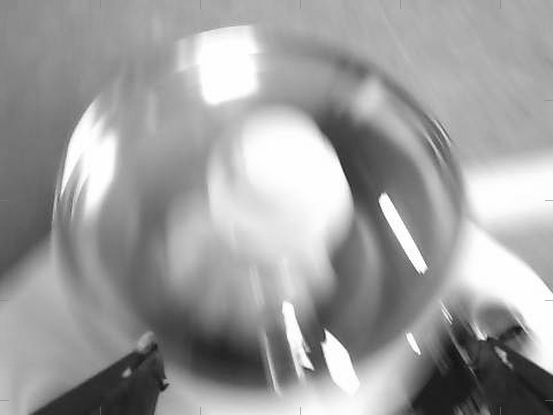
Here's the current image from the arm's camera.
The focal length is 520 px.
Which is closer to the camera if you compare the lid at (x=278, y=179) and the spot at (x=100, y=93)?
lid at (x=278, y=179)

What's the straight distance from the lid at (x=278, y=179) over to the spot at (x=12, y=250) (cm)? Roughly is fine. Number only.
24

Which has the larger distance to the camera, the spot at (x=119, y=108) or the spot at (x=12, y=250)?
spot at (x=12, y=250)

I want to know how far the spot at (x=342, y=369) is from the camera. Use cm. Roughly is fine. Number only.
19

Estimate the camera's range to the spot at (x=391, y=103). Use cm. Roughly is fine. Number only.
22

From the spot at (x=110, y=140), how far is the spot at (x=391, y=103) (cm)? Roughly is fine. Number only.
11

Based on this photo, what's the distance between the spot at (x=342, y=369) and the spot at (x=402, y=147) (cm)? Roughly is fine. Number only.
9

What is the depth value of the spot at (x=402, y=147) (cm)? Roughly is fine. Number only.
21

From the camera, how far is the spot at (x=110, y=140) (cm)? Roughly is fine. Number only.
21

